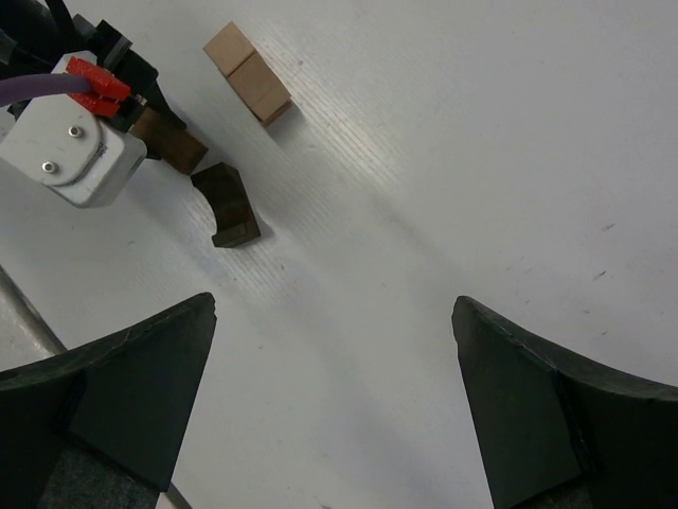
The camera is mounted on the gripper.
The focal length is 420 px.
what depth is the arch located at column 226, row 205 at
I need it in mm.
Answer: ~327 mm
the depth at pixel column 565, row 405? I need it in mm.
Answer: ~72 mm
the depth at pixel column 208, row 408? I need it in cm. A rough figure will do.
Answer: ~35 cm
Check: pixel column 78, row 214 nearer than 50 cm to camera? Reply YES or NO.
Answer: YES
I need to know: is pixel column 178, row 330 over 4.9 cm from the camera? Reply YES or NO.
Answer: YES
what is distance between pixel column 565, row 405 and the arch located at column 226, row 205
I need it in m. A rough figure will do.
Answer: ~0.30 m
